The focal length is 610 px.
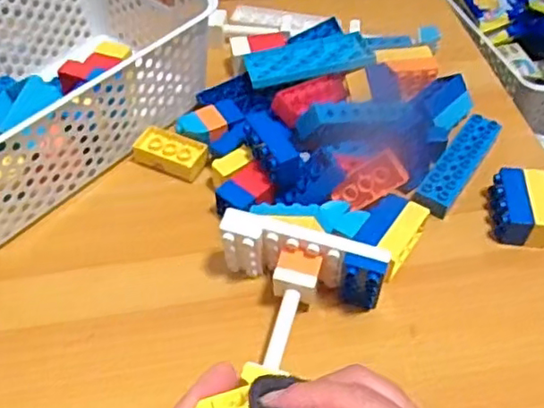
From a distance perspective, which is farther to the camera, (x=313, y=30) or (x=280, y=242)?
(x=313, y=30)

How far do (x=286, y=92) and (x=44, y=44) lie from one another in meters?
0.283

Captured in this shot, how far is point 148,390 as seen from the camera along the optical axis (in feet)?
1.498

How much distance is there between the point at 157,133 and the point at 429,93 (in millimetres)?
272

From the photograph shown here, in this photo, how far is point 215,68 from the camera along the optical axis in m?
0.700

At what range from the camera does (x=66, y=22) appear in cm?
67.8

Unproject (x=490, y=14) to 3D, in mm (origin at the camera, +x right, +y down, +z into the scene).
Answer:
(319, -276, 884)

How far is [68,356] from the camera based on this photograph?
46.8 centimetres

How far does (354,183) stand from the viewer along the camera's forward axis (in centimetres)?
53.5

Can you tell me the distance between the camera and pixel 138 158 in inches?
22.87

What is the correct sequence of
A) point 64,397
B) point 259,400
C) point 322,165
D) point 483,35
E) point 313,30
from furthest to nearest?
point 483,35, point 313,30, point 322,165, point 64,397, point 259,400

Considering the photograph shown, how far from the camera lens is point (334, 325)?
0.474m

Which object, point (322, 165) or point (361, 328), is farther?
point (322, 165)

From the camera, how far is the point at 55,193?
21.13 inches

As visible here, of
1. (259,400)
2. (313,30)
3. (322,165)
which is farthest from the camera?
(313,30)

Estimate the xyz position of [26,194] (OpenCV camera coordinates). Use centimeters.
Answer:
(-20.5, -0.8, 50.8)

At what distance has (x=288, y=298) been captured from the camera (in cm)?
45.4

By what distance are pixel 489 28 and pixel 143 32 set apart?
51.3 cm

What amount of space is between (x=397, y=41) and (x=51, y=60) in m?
0.388

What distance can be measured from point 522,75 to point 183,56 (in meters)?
0.515

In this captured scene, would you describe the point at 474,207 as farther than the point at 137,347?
Yes

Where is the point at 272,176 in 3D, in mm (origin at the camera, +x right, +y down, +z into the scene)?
(0, -23, 523)

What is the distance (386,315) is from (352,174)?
0.129 meters
